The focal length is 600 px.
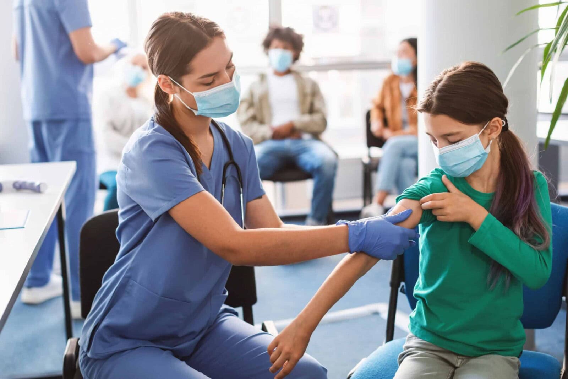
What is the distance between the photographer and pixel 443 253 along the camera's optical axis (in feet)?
4.29

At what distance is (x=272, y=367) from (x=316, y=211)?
106 inches

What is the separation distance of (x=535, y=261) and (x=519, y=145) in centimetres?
28

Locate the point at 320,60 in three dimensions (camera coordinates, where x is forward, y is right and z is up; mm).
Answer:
(4336, 261, 932)

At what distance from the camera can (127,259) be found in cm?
122

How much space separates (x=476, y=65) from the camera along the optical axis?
4.27ft

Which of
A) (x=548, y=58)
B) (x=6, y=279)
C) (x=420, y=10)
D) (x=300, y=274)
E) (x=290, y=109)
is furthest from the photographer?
(x=290, y=109)

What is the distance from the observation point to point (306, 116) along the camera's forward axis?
389cm

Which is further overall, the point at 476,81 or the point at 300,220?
the point at 300,220

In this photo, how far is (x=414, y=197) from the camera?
1300mm

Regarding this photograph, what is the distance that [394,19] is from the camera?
4492 mm

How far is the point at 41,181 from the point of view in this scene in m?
1.93

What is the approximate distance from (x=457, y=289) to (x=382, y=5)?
3569mm

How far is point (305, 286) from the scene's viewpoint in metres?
3.11

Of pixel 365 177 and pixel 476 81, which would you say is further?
pixel 365 177

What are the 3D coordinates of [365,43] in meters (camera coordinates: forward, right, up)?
(4.44, 0.61, 1.08)

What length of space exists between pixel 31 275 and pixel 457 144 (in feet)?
7.94

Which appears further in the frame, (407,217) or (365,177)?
(365,177)

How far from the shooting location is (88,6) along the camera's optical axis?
2740 mm

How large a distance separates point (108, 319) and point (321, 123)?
9.33 ft

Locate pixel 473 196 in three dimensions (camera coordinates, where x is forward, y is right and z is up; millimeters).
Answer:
(1336, 421, -16)

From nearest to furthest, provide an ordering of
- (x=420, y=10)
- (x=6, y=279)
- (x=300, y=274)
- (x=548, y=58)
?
(x=6, y=279) → (x=548, y=58) → (x=420, y=10) → (x=300, y=274)

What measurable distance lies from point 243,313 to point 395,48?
335cm
